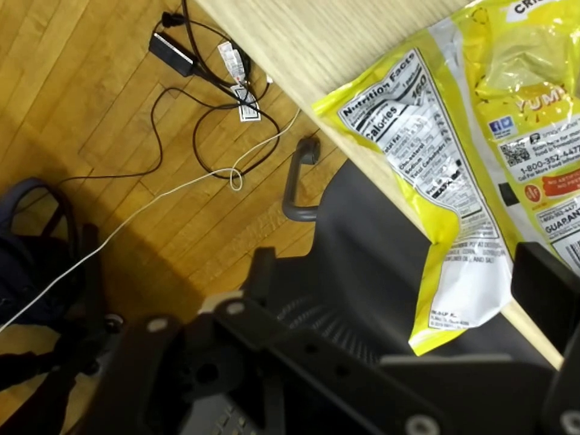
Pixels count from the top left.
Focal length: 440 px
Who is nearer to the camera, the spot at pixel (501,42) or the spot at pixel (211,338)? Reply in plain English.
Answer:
The nearer to the camera, of the spot at pixel (501,42) and the spot at pixel (211,338), is the spot at pixel (211,338).
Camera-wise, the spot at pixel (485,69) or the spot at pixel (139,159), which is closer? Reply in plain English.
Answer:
From the camera's viewpoint, the closer of the spot at pixel (485,69) and the spot at pixel (139,159) is the spot at pixel (485,69).
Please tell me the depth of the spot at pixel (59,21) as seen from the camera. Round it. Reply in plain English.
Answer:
The spot at pixel (59,21) lies at roughly 114 cm from the camera.
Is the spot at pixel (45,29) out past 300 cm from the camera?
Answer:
No
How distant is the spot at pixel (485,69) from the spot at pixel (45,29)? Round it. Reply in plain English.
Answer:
The distance of the spot at pixel (45,29) from the spot at pixel (485,69) is about 128 cm.
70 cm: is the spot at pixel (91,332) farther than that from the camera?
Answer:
Yes
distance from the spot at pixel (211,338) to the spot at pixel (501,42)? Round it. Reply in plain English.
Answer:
The spot at pixel (211,338) and the spot at pixel (501,42) sit about 16 cm from each other.
